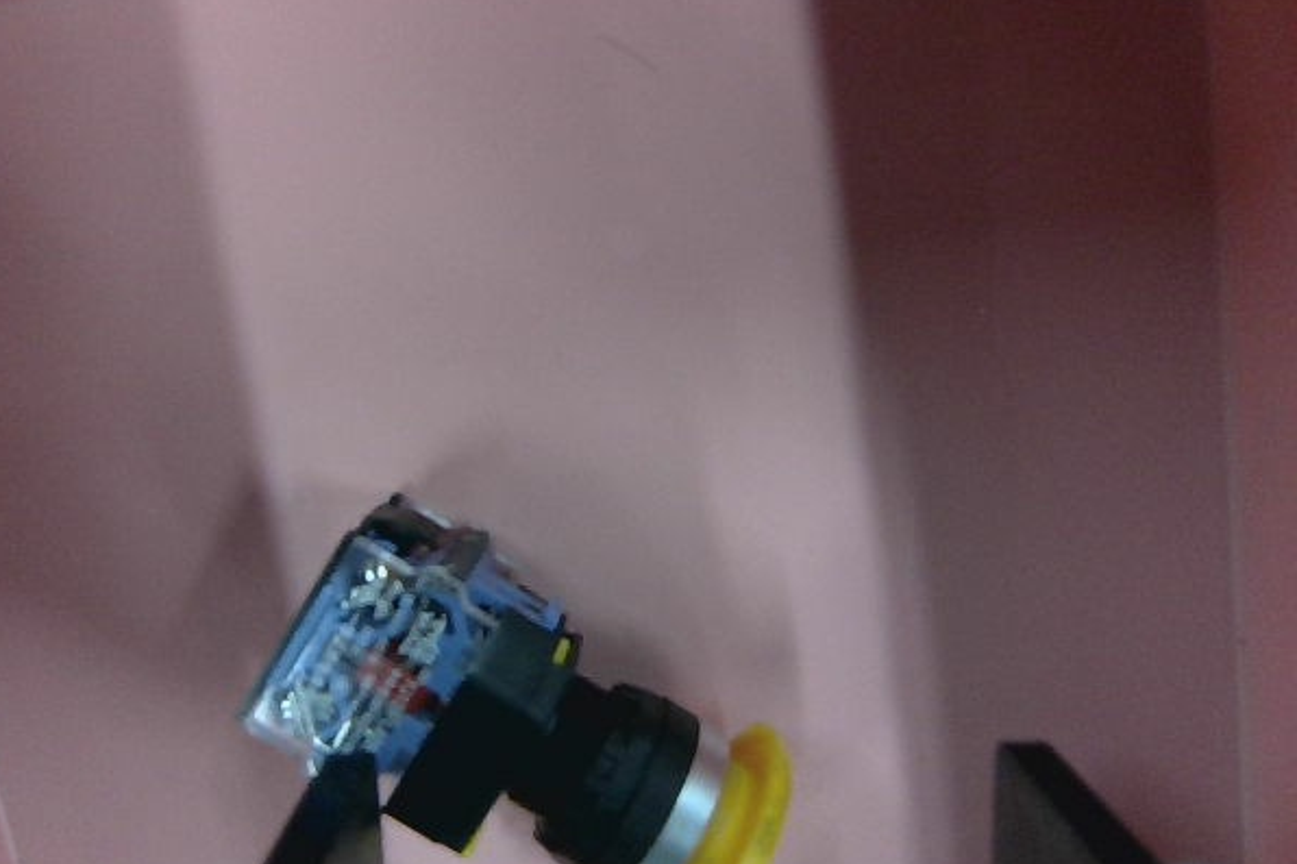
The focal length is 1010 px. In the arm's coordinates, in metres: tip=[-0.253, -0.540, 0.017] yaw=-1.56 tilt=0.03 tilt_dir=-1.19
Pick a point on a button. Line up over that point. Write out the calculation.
Button: pixel (523, 721)
Spot straight below the gripper: (679, 771)
Gap right in the image: about -0.023 m
Gap up in the image: about 0.015 m
Image right, in the arm's axes = (cos(yaw), sin(yaw)) = (cos(-1.56), sin(-1.56)) = (0.011, -1.000)
Image up, in the arm's axes = (-sin(yaw), cos(yaw)) = (1.000, 0.011)
Move = gap right * image right + gap up * image up = -0.023 * (0.011, -1.000) + 0.015 * (1.000, 0.011) = (0.015, 0.023) m
Target = tip + move = (-0.253, -0.540) + (0.015, 0.023) = (-0.238, -0.517) m
Length of the move = sqrt(0.015^2 + 0.023^2) = 0.027 m
Lined up to begin with (within 0.02 m)? 0.027 >= 0.02, so no
